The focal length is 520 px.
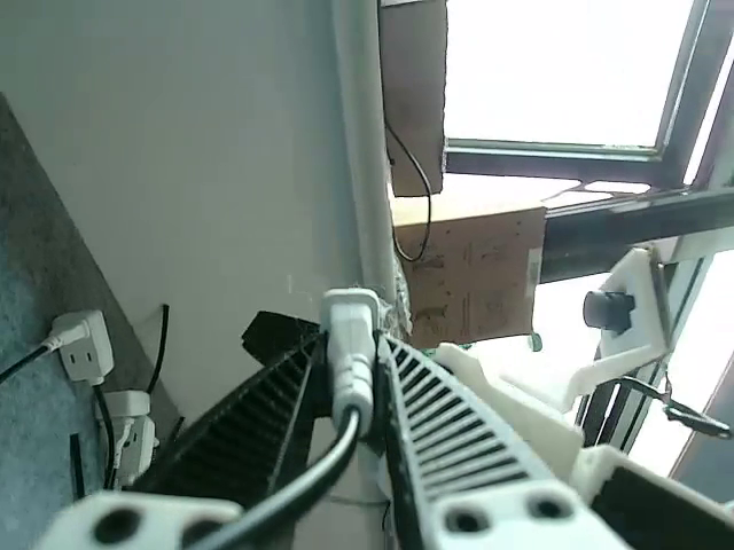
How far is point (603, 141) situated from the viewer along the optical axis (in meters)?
1.017

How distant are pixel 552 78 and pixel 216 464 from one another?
988 millimetres

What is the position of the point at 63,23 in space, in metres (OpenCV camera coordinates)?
(-0.200, -0.167, 0.341)

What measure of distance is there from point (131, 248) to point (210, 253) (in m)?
0.068

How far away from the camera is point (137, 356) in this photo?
0.489 metres

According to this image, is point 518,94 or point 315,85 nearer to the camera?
point 315,85

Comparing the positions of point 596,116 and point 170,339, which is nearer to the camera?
point 170,339

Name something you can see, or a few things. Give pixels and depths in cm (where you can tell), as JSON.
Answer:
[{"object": "window", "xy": [562, 69]}, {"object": "white plug", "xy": [348, 364], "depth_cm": 12.0}, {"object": "wall", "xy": [207, 149], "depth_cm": 41.5}]

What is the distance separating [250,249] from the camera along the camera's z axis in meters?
0.487

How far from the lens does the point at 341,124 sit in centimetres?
41.0

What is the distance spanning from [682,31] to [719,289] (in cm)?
66.2

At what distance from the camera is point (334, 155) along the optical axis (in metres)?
0.429

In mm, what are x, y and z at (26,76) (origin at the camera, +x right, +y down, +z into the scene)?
(-236, -139, 359)

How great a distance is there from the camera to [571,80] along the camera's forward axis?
3.063ft

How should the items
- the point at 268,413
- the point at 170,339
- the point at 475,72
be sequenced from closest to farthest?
the point at 268,413 → the point at 170,339 → the point at 475,72

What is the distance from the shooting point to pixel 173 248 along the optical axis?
473mm

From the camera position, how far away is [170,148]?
41.0cm

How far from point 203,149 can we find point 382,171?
0.473 ft
